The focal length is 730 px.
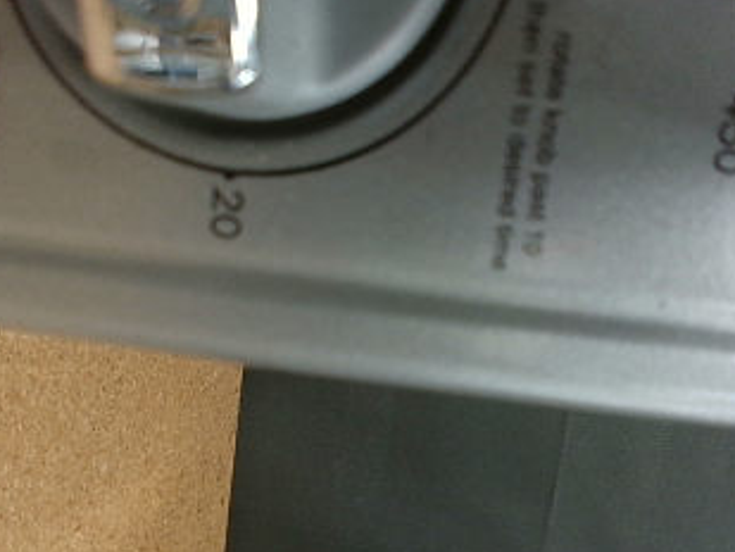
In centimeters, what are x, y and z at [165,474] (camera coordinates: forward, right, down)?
(35.3, -9.7, 9.5)

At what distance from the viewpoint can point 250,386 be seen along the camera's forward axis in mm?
448

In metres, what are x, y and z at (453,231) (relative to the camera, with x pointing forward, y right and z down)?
(0.061, 0.007, -0.004)

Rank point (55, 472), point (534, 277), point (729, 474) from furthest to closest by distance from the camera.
point (729, 474) → point (55, 472) → point (534, 277)

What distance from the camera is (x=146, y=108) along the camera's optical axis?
0.061m

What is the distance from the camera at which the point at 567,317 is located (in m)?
0.061

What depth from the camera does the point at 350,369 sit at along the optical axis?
6.4cm

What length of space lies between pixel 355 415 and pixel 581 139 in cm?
38.9

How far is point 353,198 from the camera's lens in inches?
2.41

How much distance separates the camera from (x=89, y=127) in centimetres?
6.2

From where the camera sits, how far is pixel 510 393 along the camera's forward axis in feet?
0.210

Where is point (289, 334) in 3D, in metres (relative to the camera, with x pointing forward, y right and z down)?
(0.063, -0.007, 0.005)

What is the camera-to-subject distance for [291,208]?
0.202ft

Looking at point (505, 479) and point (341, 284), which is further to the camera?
point (505, 479)

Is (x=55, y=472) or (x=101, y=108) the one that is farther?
(x=55, y=472)

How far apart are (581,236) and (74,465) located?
0.255 m

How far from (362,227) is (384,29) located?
0.016 meters

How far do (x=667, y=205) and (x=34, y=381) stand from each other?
8.90 inches

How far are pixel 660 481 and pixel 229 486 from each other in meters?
0.253

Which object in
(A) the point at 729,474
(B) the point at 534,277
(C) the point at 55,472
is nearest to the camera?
(B) the point at 534,277

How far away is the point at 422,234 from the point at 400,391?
14.69 inches

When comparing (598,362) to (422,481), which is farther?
(422,481)

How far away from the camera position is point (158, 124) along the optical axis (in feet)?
0.202
